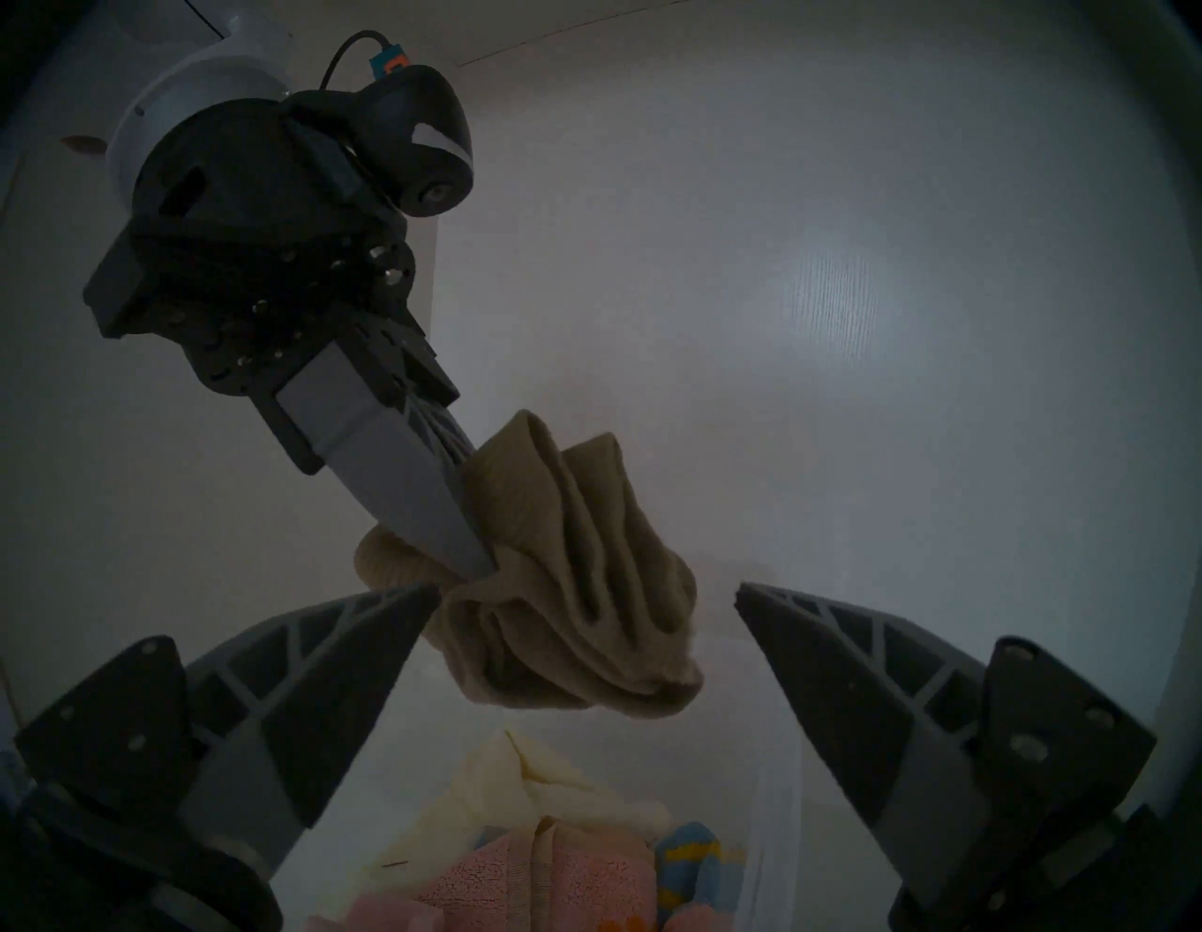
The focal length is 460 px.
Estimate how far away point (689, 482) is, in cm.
49.8
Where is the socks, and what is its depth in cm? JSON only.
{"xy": [572, 585], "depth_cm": 10.7}
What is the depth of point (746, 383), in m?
0.47
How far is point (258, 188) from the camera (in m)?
0.11
